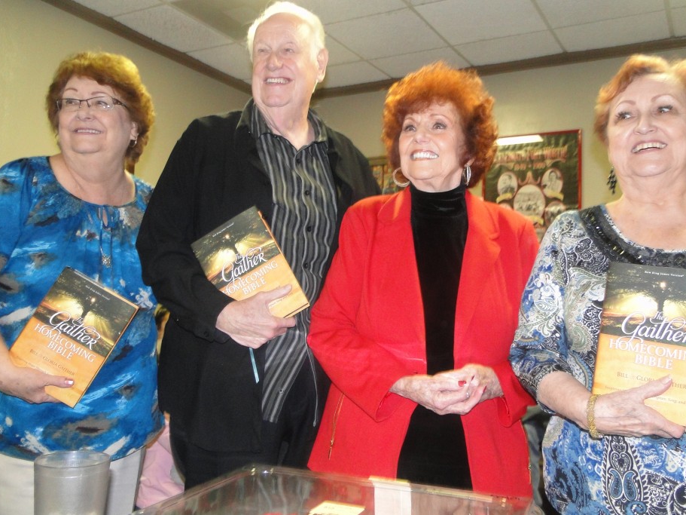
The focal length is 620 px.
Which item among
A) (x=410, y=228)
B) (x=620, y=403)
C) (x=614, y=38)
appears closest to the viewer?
(x=620, y=403)

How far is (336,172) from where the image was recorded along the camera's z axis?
2.03 m

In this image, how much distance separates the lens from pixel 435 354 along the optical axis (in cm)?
169

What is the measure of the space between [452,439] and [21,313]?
1255mm

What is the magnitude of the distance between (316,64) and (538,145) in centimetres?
430

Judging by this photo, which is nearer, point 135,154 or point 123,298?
point 123,298

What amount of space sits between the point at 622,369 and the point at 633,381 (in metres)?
0.03

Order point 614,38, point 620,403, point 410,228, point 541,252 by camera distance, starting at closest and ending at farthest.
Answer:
point 620,403 → point 541,252 → point 410,228 → point 614,38

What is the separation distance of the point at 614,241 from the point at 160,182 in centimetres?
127

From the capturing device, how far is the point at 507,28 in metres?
5.10

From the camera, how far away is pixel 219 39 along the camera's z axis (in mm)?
5481

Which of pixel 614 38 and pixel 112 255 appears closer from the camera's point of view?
pixel 112 255

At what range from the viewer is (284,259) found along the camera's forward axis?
1.67 m

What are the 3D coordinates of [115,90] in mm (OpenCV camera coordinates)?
(-725, -530, 1966)

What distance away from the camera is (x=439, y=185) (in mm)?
1915

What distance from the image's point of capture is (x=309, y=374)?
6.04ft

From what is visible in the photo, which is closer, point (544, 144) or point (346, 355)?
point (346, 355)

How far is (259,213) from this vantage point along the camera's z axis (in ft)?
5.61

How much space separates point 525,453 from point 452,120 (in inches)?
39.6

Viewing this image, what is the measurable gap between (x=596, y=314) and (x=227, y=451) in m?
1.04

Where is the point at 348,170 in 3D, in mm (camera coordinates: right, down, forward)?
(18, -292, 2078)

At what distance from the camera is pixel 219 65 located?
6.16 metres

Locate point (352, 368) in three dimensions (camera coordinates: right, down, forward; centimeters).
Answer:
(3, 30, 167)
